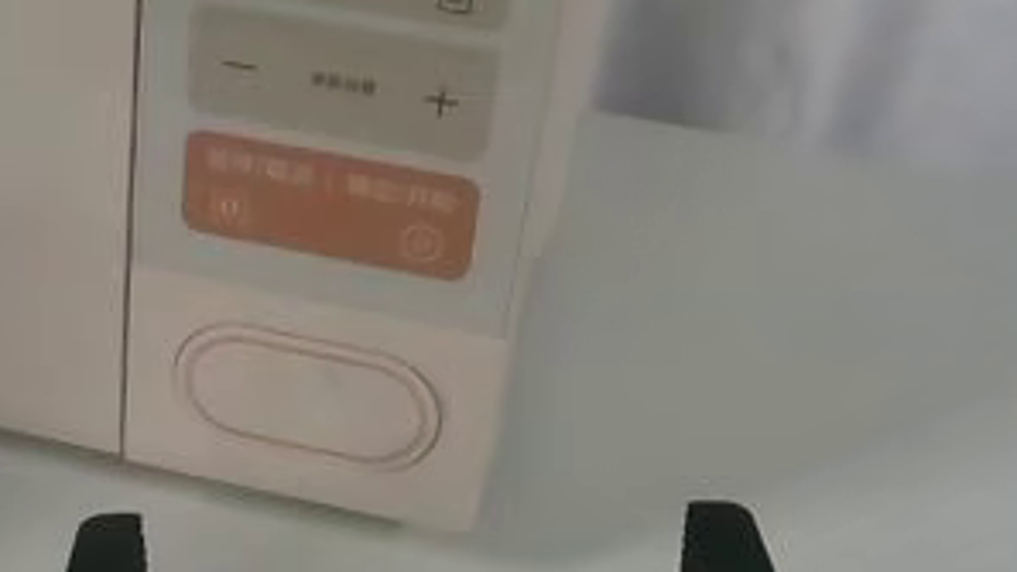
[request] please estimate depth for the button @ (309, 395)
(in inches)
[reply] 11.2 inches
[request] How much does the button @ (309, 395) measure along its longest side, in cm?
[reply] 5.7 centimeters
